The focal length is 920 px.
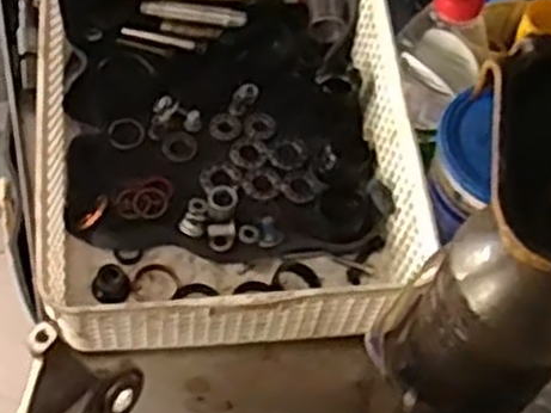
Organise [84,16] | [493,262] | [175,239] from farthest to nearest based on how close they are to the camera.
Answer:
[84,16] > [175,239] > [493,262]

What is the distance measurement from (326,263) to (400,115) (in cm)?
11.3

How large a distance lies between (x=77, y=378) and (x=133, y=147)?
1.034 feet

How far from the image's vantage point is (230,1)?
75.1cm

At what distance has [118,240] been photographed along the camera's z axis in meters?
0.64

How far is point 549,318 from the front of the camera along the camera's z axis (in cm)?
40.2

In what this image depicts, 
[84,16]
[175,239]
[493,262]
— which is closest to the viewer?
[493,262]

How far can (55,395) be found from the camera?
37.5 cm

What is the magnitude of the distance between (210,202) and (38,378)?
0.942ft

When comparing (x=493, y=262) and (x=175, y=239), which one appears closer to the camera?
(x=493, y=262)

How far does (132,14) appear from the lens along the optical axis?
0.73 m

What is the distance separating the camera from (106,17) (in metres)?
0.72

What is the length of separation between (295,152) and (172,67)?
0.383 ft

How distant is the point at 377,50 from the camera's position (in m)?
0.68

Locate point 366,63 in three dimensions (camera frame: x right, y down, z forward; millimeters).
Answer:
(67, -106, 703)

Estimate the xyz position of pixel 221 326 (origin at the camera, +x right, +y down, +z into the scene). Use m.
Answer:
(-0.034, 0.076, 0.579)

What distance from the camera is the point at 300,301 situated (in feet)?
1.83

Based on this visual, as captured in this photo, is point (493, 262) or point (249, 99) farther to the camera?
point (249, 99)

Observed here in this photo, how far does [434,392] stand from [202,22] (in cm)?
37.5

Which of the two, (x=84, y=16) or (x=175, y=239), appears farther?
(x=84, y=16)

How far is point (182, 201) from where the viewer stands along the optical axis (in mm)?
657

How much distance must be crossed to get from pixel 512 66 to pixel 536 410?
33.5cm

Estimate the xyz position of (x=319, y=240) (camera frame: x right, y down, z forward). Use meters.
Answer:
(0.031, 0.025, 0.661)
